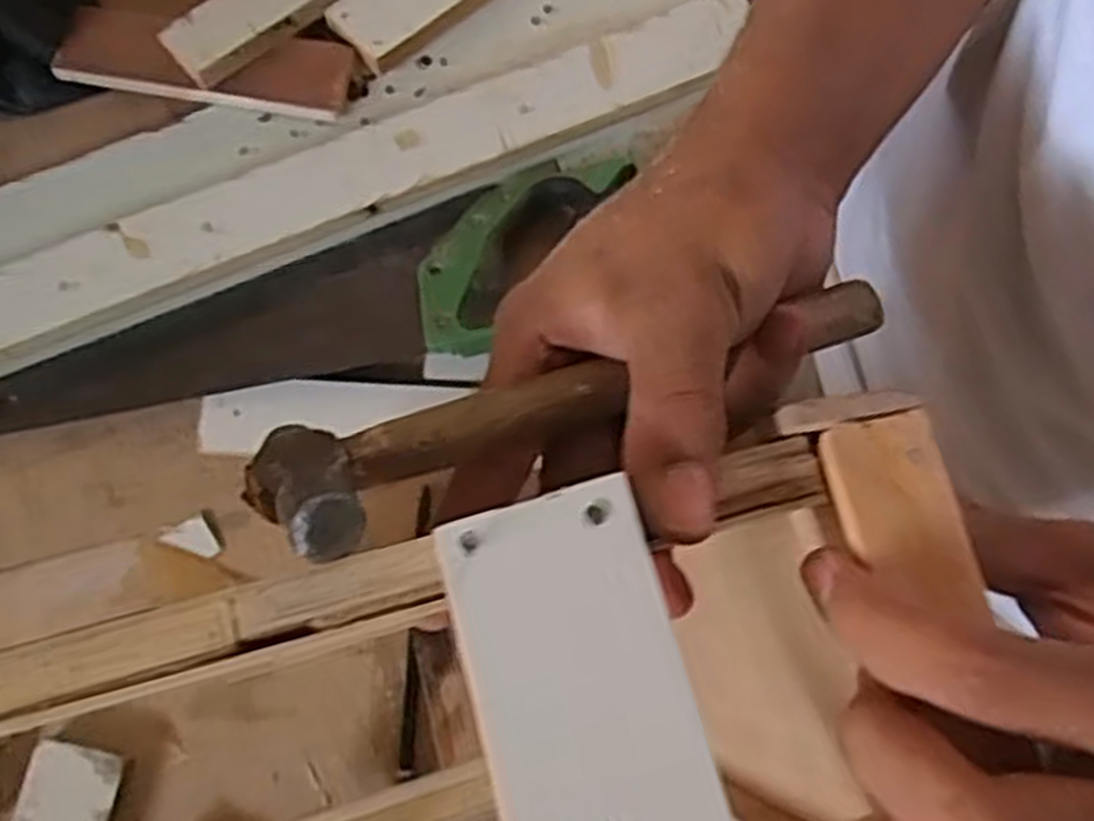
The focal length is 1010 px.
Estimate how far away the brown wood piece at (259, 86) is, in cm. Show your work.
Edges: (60, 45), (356, 88)
Actual size ≈ 20.0 cm
Size in pixels = √((356 - 60)² + (88 - 45)²) = 299 px
Distance = focal length × actual size / size in pixels = 1010 × 20.0 / 299 = 67.6 cm
